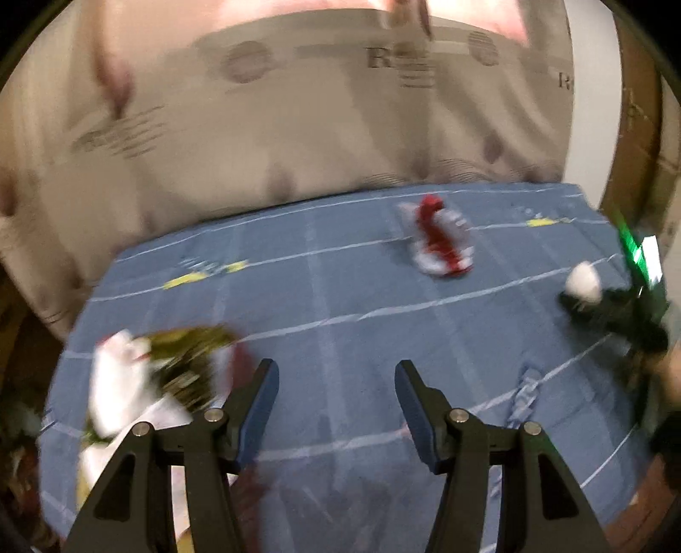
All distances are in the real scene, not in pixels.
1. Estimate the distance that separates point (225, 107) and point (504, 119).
Around 0.531m, point to point.
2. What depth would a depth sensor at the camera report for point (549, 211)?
Its depth is about 0.391m.
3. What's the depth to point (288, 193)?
Roughly 0.436m.
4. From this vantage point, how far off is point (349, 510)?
It's 0.140m away.
